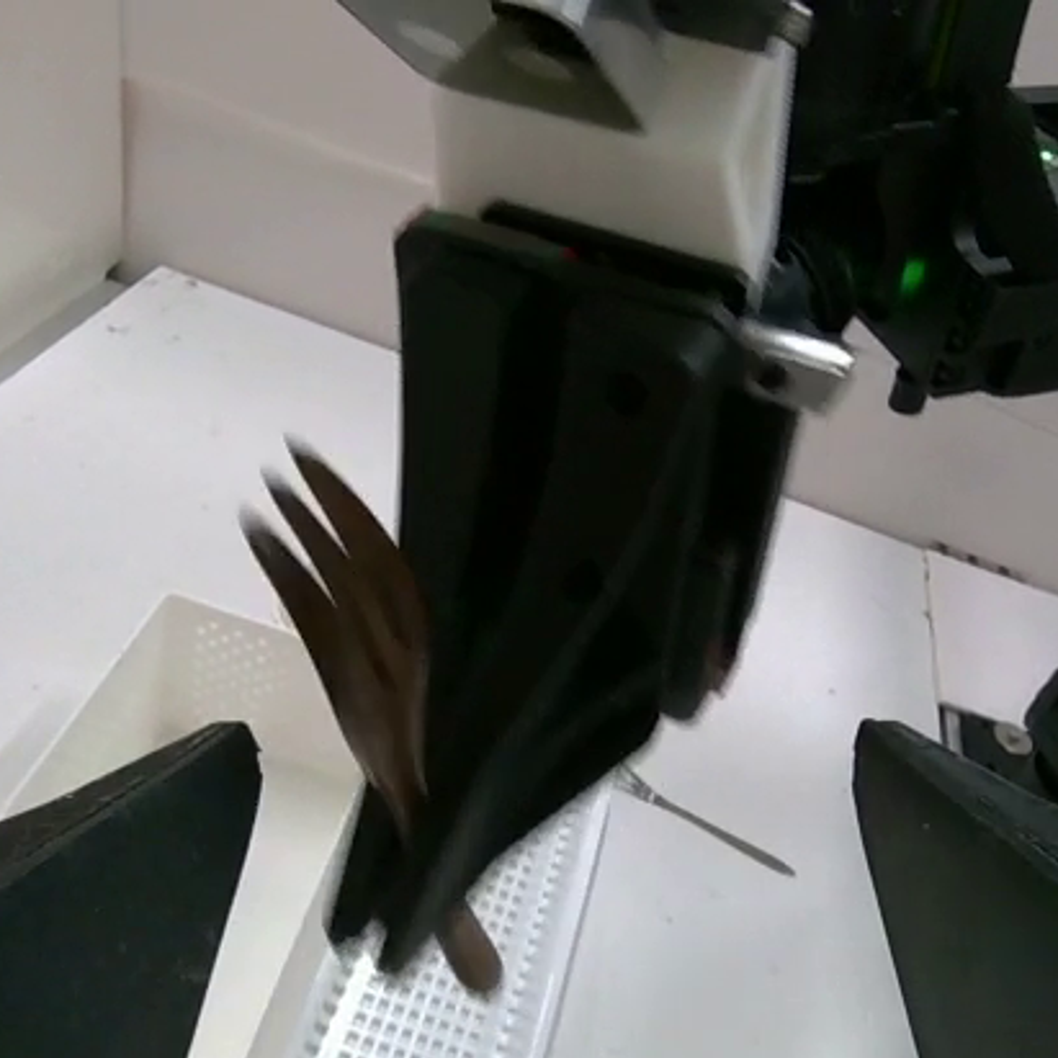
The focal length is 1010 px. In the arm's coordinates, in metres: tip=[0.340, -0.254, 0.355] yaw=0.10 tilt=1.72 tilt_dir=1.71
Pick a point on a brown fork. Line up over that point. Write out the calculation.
Brown fork: at (364, 629)
Going straight down, the gripper lands at: (479, 922)
Error right in the picture ~ -0.028 m
Error up in the picture ~ 0.000 m
Picture right, in the arm's axes = (cos(yaw), sin(yaw)) = (cos(0.10), sin(0.10)) = (0.995, 0.100)
Picture up, in the arm's axes = (-sin(yaw), cos(yaw)) = (-0.100, 0.995)
Move = error right * picture right + error up * picture up = -0.028 * (0.995, 0.100) + 0.000 * (-0.100, 0.995) = (-0.028, -0.003) m
New position = tip + move = (0.340, -0.254) + (-0.028, -0.003) = (0.312, -0.257) m
Distance to move = sqrt((-0.028)**2 + (-0.003)**2) = 0.028 m
Lined up before moving (within 0.02 m)? 0.028 >= 0.02, so no
